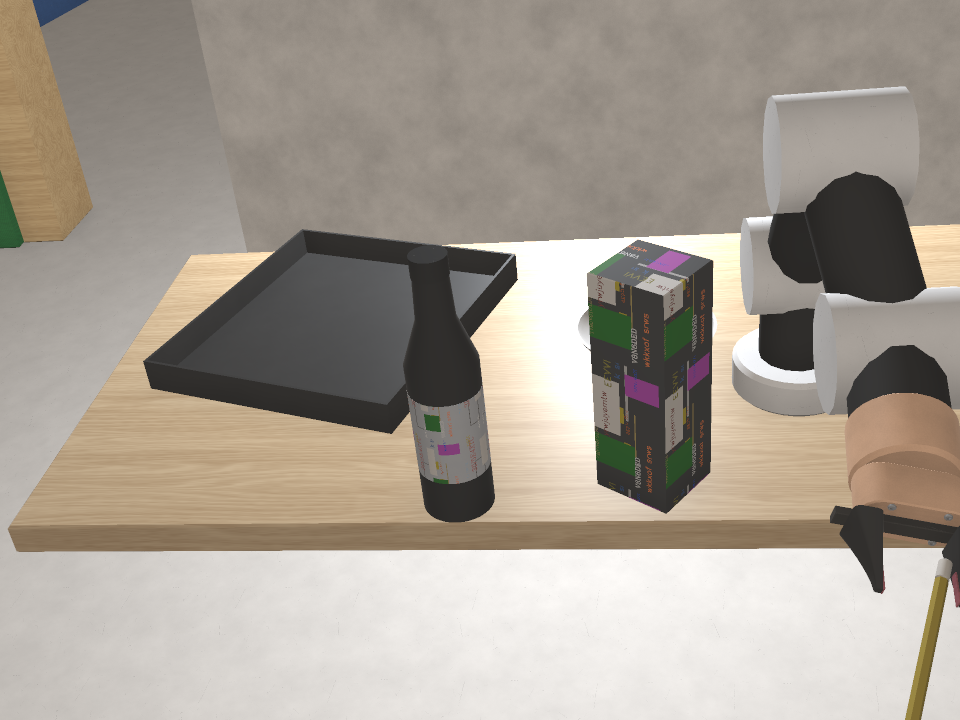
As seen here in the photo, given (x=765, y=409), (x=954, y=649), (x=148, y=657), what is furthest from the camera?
(x=148, y=657)

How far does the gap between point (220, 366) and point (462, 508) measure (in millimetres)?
372

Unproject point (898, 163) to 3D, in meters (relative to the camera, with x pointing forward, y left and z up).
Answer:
(0.802, -0.288, 0.135)

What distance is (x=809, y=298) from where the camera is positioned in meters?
0.985

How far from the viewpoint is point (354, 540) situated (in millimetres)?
976

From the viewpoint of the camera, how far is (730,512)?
0.934 metres

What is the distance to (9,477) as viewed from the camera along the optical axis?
216.9 cm

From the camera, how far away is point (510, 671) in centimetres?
165.0

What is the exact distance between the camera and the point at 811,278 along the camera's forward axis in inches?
38.05

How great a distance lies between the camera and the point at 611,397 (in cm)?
91.9

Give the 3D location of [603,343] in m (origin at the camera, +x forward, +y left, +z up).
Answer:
(0.897, -0.095, 0.013)

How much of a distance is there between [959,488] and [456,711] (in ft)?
3.359

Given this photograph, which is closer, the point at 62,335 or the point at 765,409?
the point at 765,409

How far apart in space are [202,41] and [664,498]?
0.937m

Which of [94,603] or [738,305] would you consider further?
[94,603]

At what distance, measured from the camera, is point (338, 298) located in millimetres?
1298

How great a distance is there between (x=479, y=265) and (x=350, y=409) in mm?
302
